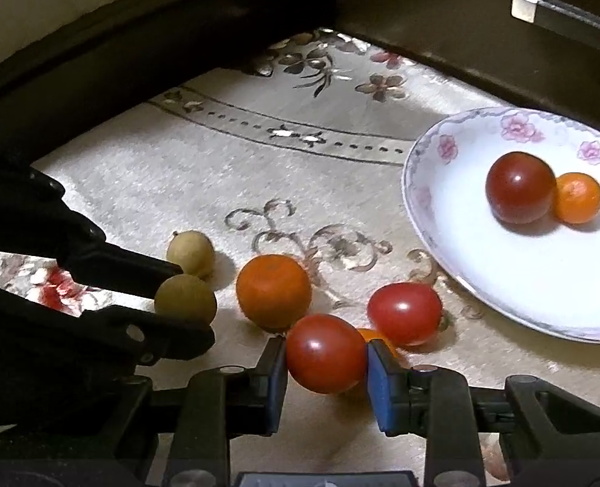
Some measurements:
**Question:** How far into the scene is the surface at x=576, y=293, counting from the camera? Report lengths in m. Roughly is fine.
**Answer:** That's 0.20 meters.

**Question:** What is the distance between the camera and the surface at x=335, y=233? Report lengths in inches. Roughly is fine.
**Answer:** It's about 10 inches away.

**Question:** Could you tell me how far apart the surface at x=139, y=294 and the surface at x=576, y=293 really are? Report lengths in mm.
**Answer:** approx 214 millimeters

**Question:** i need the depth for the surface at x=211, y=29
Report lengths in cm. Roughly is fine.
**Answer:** The surface at x=211, y=29 sits about 37 centimeters away.

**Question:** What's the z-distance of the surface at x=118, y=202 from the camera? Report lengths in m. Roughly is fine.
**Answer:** About 0.27 meters.

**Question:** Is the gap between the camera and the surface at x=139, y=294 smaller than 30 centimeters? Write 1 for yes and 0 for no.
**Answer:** 1

